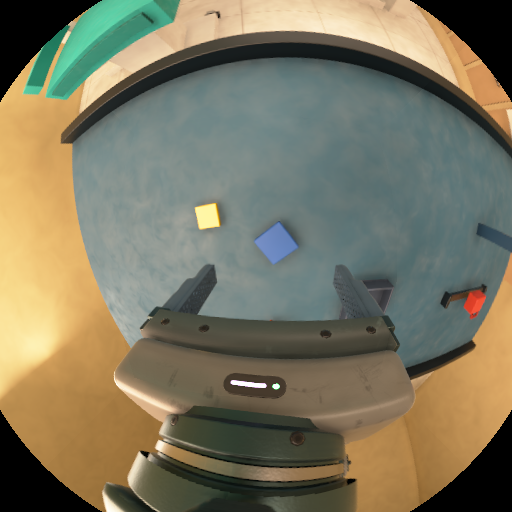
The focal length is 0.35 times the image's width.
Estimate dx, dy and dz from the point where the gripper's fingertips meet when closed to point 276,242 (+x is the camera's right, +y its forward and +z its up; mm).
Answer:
(12, 85, 35)

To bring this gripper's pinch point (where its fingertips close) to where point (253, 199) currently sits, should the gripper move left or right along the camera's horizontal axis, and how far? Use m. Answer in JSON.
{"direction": "left", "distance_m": 0.020}

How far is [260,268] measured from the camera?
276 millimetres

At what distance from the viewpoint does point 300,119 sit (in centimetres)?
18.6

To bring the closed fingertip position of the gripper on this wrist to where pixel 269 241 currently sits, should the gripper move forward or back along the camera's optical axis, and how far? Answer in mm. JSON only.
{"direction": "forward", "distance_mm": 85}

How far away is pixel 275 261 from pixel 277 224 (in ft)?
0.178

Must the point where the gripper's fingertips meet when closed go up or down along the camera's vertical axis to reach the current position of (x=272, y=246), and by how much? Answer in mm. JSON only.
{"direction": "up", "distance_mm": 30}

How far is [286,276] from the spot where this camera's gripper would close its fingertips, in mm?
119

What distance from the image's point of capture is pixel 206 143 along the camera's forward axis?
21.4 cm

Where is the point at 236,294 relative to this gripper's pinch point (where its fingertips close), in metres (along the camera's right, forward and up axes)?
(-0.050, 0.139, -0.049)

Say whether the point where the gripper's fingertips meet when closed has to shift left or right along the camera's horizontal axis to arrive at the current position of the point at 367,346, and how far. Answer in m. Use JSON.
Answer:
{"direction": "right", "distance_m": 0.026}

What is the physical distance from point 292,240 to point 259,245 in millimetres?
46

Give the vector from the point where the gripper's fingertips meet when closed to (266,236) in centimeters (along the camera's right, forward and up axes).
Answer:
(-0.2, 8.3, 4.4)

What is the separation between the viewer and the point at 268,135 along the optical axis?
0.201 metres

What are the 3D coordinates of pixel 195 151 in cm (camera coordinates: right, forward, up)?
(-8.7, 22.0, 15.1)

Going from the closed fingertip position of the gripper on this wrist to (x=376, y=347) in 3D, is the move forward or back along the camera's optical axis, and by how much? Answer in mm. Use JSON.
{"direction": "back", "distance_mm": 111}

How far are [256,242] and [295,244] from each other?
2.14 inches

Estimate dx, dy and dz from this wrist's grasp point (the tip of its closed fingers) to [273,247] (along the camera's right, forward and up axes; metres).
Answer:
(0.008, 0.088, 0.029)

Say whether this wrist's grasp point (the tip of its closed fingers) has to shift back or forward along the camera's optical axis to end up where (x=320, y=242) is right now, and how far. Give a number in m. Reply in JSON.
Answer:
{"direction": "forward", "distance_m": 0.086}

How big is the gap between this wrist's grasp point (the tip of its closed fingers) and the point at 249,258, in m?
0.114
